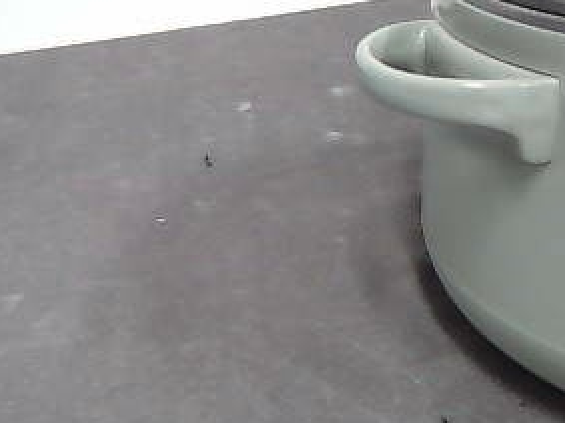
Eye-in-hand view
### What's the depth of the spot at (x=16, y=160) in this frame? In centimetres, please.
about 55.5 centimetres

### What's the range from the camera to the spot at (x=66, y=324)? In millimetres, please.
about 384 millimetres

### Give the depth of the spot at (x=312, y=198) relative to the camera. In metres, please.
about 0.466 metres

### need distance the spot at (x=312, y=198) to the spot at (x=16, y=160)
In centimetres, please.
about 20.0 centimetres

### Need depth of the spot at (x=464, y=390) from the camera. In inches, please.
about 12.6 inches

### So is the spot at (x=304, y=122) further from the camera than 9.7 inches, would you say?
yes

